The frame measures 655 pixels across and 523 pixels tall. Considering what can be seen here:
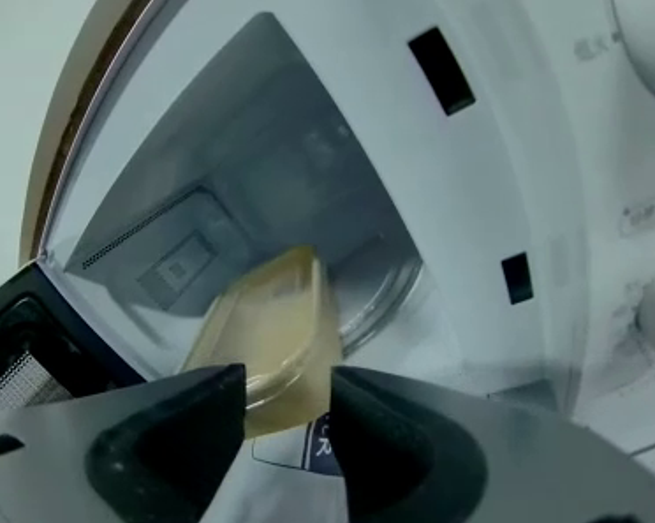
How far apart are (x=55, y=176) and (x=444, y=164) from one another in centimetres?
130.4

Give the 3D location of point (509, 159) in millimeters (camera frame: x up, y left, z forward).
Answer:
(29, -55, 70)

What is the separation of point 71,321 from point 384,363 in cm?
27.6

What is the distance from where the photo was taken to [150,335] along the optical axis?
0.246 m

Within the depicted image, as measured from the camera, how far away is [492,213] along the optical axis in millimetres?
82

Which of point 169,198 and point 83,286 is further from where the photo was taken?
point 169,198

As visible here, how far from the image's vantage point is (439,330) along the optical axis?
15.6cm

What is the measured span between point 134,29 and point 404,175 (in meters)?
0.107

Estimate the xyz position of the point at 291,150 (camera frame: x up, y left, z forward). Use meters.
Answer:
(0.153, 0.047, 0.345)

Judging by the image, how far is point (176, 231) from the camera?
0.331 m

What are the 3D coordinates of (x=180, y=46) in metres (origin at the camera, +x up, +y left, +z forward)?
(0.073, 0.047, 0.065)

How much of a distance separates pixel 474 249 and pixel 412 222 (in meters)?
0.025

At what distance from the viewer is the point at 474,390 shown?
0.140m

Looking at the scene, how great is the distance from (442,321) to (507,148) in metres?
0.115

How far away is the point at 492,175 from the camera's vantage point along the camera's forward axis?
7.5cm

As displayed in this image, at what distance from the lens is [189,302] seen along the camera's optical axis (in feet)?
1.063

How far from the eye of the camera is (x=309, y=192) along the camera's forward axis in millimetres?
377

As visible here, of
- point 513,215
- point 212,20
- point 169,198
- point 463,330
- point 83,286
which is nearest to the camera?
point 212,20

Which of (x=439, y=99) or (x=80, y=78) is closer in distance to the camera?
(x=439, y=99)

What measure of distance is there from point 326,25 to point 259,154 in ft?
1.065

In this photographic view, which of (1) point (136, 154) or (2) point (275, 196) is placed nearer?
(1) point (136, 154)

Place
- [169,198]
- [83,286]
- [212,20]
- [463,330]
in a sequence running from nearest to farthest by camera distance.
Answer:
[212,20] → [463,330] → [83,286] → [169,198]

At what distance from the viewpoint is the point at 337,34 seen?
6.0cm
